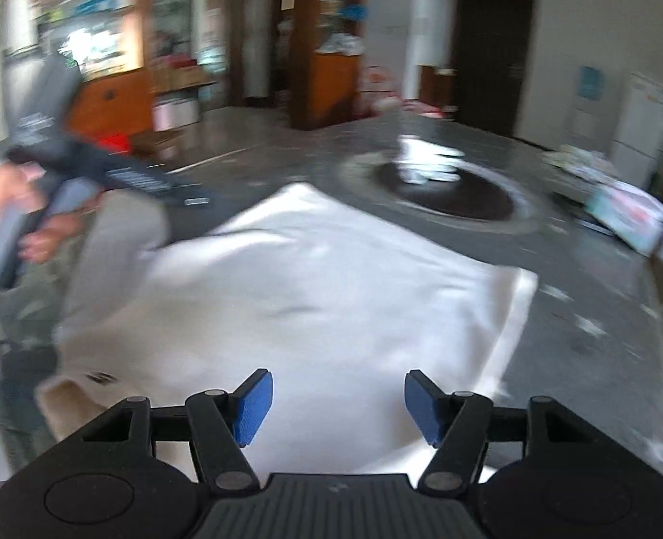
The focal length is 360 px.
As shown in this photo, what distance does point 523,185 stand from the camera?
56.7cm

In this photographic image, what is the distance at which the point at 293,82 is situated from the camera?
320.0 centimetres

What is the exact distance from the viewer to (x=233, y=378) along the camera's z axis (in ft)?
0.668

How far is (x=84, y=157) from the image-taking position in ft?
0.588

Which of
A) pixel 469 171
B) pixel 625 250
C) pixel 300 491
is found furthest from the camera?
pixel 469 171

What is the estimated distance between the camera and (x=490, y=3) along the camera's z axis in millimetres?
3070

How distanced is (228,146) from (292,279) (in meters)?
3.015

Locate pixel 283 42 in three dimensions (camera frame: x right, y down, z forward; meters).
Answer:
(-0.520, -2.432, 3.217)

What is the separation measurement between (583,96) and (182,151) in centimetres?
402.4

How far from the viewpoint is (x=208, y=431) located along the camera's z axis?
7.0cm

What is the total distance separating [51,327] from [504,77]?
4647mm

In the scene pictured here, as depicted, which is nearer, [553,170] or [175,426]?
[175,426]

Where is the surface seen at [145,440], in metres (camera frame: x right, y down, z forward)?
(-0.039, 0.035, 0.061)

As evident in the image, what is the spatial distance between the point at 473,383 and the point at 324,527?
188 millimetres

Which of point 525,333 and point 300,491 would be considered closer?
point 300,491

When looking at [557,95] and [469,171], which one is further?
[557,95]

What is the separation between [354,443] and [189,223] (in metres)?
0.300

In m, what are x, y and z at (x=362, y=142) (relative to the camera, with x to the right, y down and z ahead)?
(0.062, -0.257, 0.683)

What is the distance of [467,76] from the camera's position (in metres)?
3.749

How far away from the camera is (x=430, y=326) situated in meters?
0.250

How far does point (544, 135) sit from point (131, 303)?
4439 millimetres

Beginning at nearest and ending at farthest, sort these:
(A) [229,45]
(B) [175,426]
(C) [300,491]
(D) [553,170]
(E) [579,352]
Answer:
1. (C) [300,491]
2. (B) [175,426]
3. (E) [579,352]
4. (D) [553,170]
5. (A) [229,45]

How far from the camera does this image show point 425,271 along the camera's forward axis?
30.7 cm
